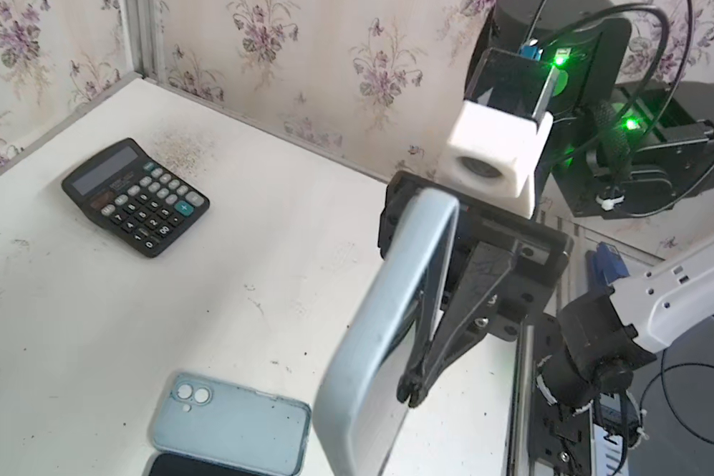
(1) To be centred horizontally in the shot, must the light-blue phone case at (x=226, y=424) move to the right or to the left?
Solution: right
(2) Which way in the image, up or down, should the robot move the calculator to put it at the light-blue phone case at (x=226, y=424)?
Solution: down
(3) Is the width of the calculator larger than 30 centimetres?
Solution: no
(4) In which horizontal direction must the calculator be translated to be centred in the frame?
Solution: right
